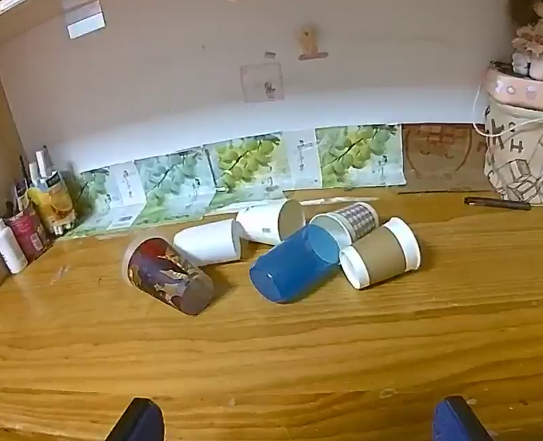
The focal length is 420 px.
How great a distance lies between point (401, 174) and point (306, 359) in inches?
18.68

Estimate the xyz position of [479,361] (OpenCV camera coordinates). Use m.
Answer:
(0.218, 0.142, 0.384)

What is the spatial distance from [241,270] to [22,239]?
49.6cm

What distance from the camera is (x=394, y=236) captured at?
50.1cm

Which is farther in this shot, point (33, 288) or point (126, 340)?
point (33, 288)

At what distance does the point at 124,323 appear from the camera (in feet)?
1.781

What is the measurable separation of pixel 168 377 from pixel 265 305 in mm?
154

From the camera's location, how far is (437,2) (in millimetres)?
623

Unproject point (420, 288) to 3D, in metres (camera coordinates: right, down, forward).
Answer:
(0.188, 0.082, 0.503)

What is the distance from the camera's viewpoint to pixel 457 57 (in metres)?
0.665

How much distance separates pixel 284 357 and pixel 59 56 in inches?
28.65

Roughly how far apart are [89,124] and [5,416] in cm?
59.0

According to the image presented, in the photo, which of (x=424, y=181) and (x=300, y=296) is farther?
(x=424, y=181)

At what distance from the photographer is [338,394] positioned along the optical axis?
15.20 inches

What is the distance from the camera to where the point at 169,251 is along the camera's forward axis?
0.549 m

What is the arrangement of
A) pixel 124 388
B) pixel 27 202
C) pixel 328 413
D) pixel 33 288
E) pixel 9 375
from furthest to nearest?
pixel 27 202 → pixel 33 288 → pixel 9 375 → pixel 124 388 → pixel 328 413

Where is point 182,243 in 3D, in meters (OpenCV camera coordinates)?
(-0.130, 0.031, 0.612)

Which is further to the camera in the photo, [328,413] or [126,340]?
[126,340]

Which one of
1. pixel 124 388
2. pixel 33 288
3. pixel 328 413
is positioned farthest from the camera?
pixel 33 288

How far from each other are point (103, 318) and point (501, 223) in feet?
2.041

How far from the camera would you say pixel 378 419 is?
1.151ft

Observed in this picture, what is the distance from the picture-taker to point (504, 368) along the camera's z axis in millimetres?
367

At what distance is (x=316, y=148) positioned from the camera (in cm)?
79.0
